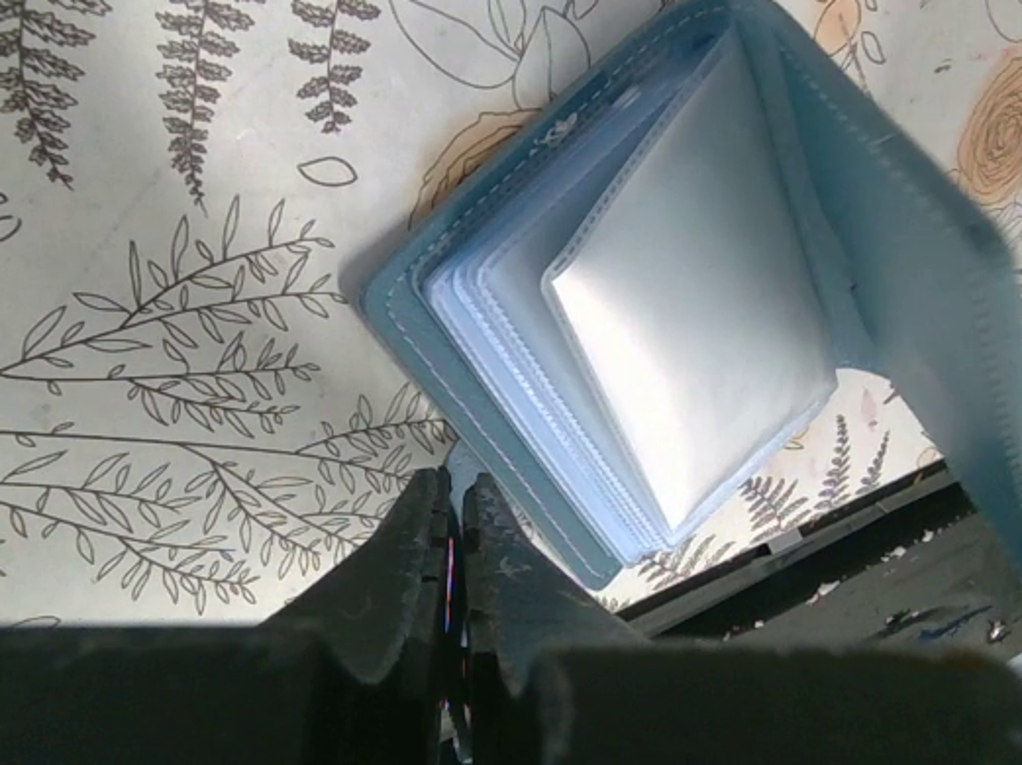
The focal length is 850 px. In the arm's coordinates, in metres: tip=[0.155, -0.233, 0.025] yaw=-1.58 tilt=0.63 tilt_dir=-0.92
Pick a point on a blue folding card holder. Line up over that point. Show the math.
Blue folding card holder: pixel (715, 244)
Where the gripper would land: (412, 443)
Error right in the image ≈ 0.049 m
Error up in the image ≈ 0.038 m
Image right, in the arm's axes = (cos(yaw), sin(yaw)) = (cos(-1.58), sin(-1.58)) = (-0.009, -1.000)
Image up, in the arm's axes = (-sin(yaw), cos(yaw)) = (1.000, -0.009)
Move = error right × image right + error up × image up = 0.049 × (-0.009, -1.000) + 0.038 × (1.000, -0.009) = (0.038, -0.049) m
New position = tip + move = (0.155, -0.233) + (0.038, -0.049) = (0.193, -0.282) m
Distance to move = √(0.038² + (-0.049)²) = 0.062 m
Lined up before moving (within 0.02 m)? 0.062 ≥ 0.02, so no
